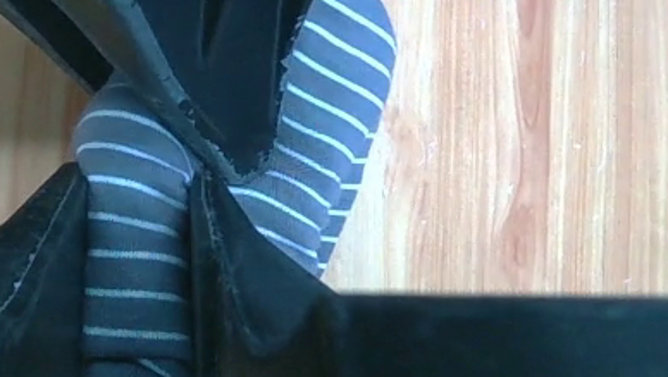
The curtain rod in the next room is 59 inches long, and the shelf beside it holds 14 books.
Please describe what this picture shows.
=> The picture shows a grey fabric item with light stripes among the black parts of a gripper, above a light wood-grain surface.
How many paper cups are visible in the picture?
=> None are visible.
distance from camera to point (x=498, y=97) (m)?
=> About 0.232 meters
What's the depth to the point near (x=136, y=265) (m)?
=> About 0.125 meters
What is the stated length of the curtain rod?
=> The curtain rod is stated to be 59 inches long.
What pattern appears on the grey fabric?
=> The grey fabric has light-coloured stripes.
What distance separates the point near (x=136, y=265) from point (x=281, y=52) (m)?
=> About 0.046 meters
